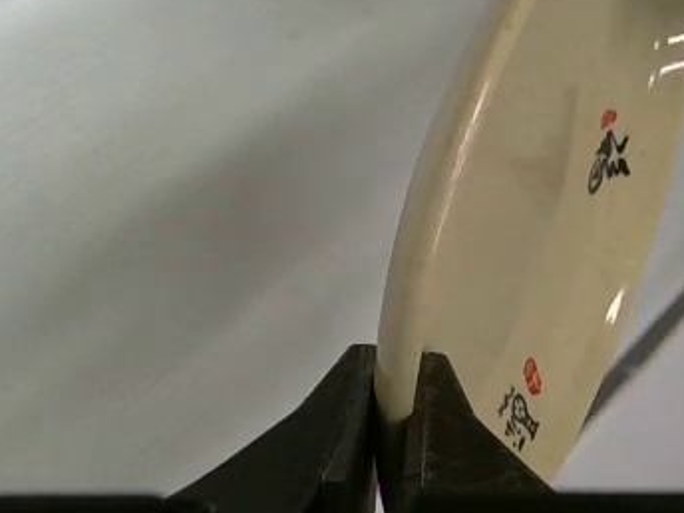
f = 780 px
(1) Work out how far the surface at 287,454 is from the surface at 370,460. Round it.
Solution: Best guess: 3 cm.
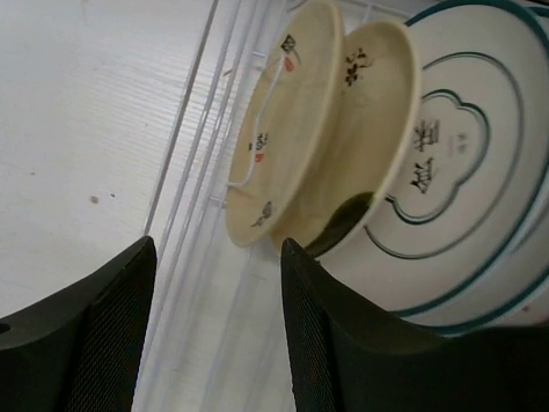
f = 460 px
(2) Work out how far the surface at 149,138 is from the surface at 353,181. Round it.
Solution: Best guess: 18 cm.
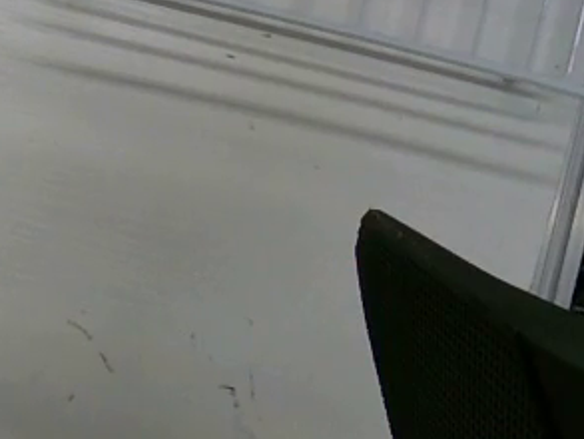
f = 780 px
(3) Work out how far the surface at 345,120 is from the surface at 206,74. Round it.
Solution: Best guess: 8 cm.
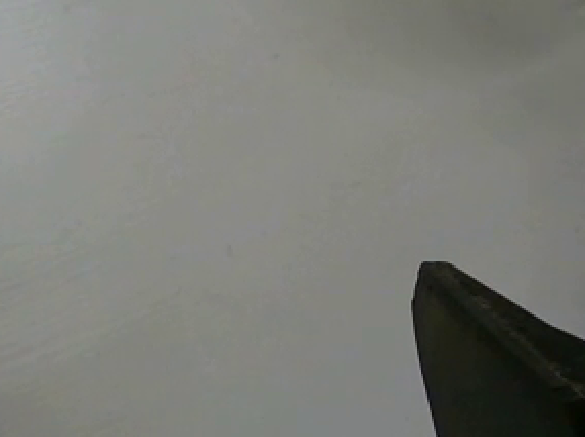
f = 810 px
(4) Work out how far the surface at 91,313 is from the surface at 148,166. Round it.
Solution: Best guess: 9 cm.
